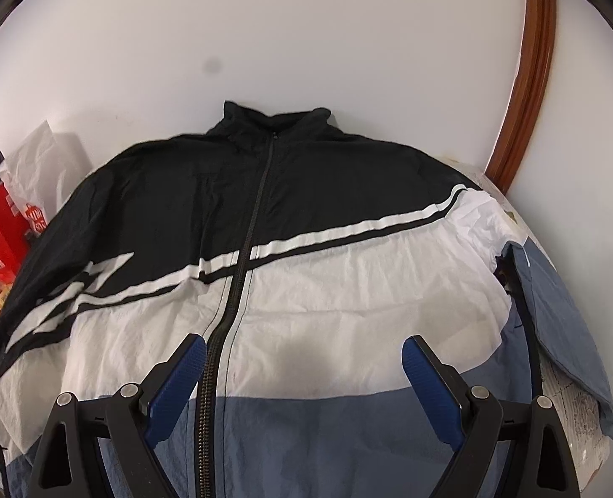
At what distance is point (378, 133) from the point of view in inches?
19.47

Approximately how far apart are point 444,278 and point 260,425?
23.6cm

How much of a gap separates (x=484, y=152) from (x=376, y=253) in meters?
0.50

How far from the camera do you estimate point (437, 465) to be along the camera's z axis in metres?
0.12

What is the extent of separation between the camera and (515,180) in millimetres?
472

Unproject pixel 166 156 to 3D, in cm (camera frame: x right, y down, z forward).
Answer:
(-24.6, -16.7, 39.2)

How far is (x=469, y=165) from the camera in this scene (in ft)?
1.73

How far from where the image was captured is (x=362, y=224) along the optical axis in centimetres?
31.4

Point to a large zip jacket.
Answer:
(320, 299)

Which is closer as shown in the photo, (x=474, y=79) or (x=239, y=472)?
(x=239, y=472)

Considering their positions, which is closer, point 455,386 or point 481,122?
point 455,386

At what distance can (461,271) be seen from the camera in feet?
0.87

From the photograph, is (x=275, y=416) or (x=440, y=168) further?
(x=440, y=168)

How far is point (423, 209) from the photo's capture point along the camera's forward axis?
1.135 ft

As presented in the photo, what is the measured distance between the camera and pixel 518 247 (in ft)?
0.64

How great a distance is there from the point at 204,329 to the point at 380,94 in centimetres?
49.5

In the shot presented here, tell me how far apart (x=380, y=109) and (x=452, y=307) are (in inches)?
16.07

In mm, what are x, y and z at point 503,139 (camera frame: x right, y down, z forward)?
(474, -273, 452)
